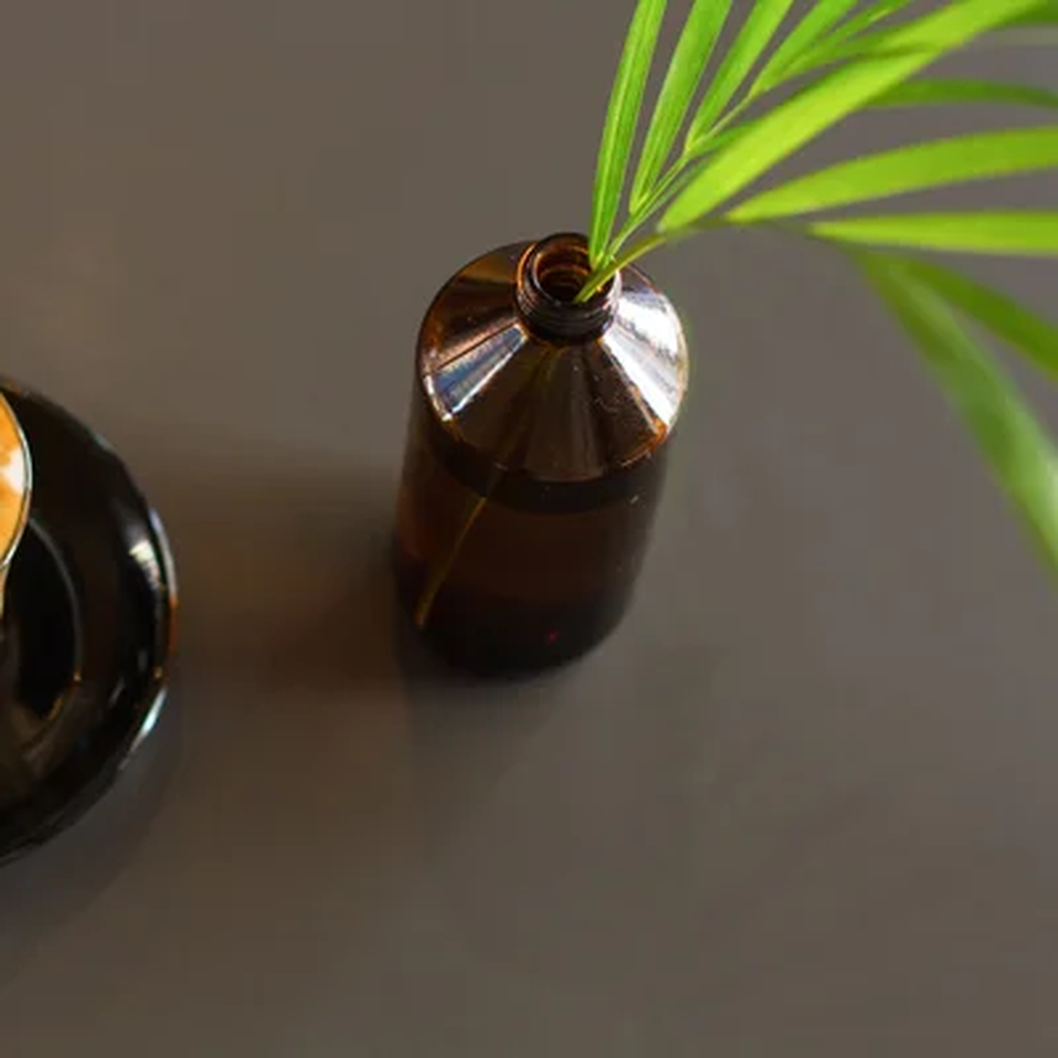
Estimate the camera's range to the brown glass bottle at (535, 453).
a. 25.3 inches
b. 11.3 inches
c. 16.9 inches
a
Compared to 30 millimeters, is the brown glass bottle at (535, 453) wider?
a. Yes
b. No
a
